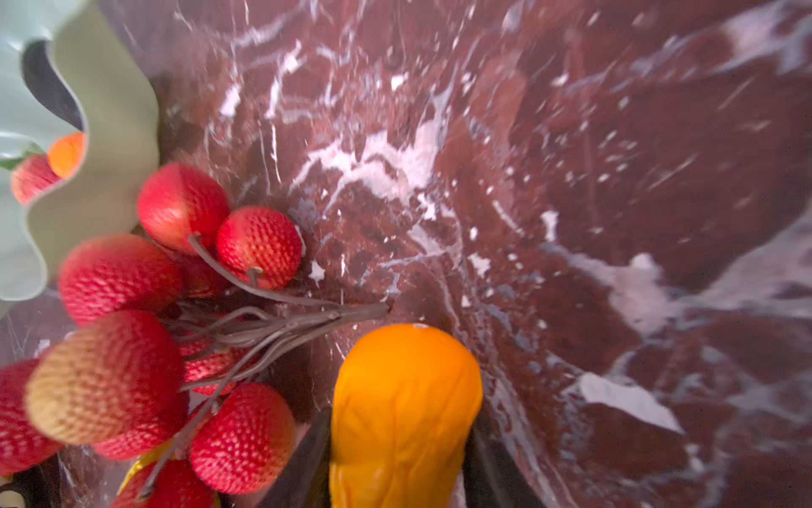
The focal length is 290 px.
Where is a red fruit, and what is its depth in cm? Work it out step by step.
Pixel: (182, 198)
Endpoints: (164, 244), (200, 171)
Apparent size = √((200 − 164)² + (244 − 171)²) = 81 px
Actual size ≈ 3.3 cm
Depth = focal length × actual size ÷ apparent size = 290 × 3.3 ÷ 81 = 11.8 cm
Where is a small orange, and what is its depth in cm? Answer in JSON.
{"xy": [66, 152], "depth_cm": 17.9}
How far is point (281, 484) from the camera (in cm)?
6.3
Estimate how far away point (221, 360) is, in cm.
13.4
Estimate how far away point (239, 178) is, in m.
0.178
